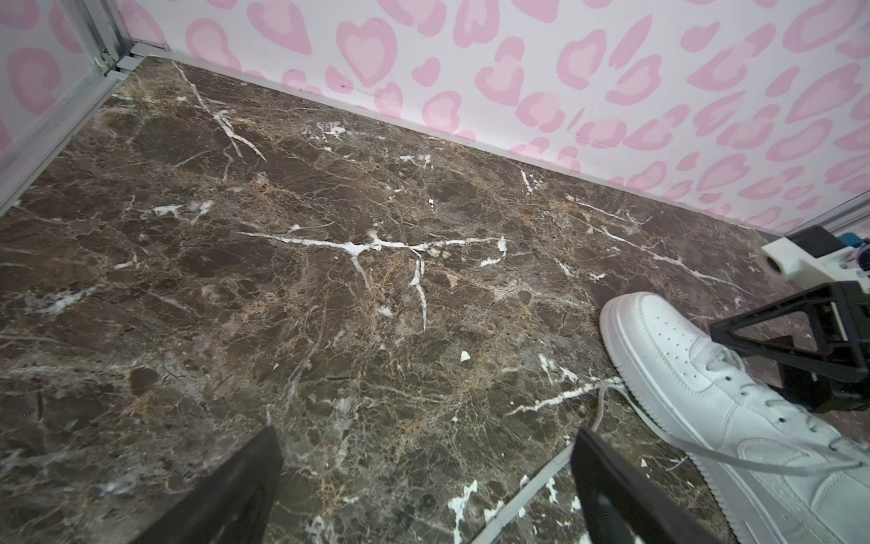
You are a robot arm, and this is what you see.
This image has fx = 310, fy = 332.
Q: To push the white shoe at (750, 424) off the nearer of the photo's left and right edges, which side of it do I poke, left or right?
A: left
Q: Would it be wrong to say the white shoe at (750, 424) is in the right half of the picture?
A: no
